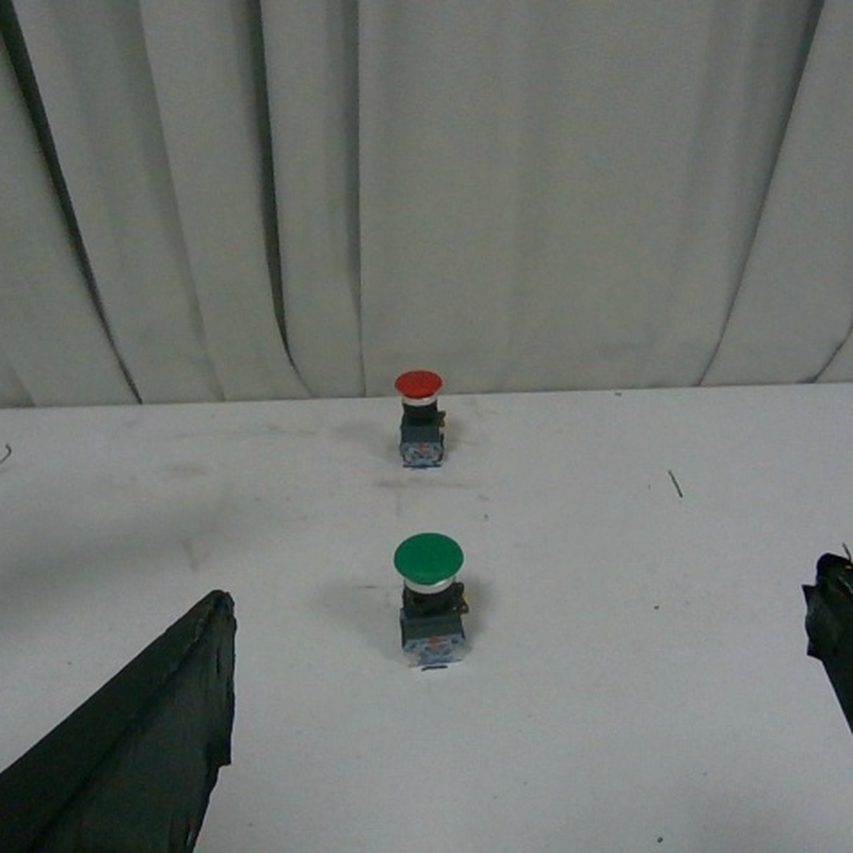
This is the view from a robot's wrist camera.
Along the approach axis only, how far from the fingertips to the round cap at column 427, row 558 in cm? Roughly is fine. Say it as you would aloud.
Twenty-three centimetres.
